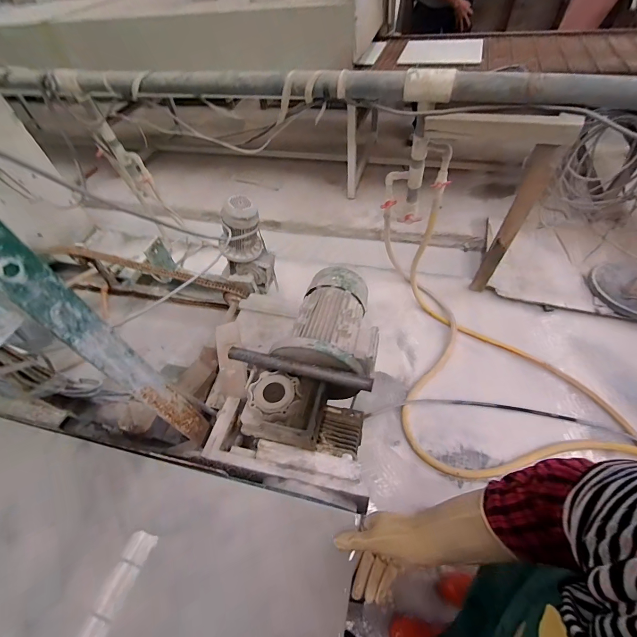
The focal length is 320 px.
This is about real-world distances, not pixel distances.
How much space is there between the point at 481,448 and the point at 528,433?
19.8cm

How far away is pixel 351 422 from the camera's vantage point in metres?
0.667

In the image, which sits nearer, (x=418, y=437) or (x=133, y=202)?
(x=418, y=437)

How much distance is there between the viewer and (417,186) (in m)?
1.306

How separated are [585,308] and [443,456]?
1.104 meters

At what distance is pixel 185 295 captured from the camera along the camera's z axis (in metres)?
1.549

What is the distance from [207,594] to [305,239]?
180.0cm

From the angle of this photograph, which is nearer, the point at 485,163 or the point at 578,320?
the point at 578,320

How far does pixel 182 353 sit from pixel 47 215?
1.162 m

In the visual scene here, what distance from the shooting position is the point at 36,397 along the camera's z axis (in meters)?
0.700

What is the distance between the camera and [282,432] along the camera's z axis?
0.549 metres

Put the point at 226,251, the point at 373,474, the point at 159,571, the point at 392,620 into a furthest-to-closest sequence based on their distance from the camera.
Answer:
1. the point at 226,251
2. the point at 373,474
3. the point at 392,620
4. the point at 159,571

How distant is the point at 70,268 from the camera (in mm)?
1748

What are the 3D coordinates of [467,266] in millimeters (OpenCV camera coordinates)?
(874, -302, 1872)

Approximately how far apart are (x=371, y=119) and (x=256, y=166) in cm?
95.5

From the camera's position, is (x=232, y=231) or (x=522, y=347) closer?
(x=232, y=231)

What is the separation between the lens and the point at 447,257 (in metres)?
1.812

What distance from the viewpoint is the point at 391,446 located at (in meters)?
1.220

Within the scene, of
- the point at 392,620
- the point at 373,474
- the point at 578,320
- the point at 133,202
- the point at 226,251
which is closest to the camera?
the point at 392,620

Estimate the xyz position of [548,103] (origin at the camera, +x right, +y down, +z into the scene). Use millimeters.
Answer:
(653, -610, 906)

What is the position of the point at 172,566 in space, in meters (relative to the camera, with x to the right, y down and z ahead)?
(-0.209, 0.356, 0.459)

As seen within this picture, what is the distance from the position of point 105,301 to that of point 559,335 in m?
2.186

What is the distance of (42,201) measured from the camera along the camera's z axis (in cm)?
176.3
